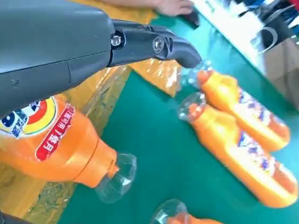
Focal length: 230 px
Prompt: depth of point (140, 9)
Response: about 51.9 cm

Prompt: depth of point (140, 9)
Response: about 51.9 cm

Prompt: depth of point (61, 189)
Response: about 25.1 cm

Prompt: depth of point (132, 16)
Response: about 49.3 cm

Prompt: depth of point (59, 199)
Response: about 24.5 cm

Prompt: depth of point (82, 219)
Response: about 25.0 cm

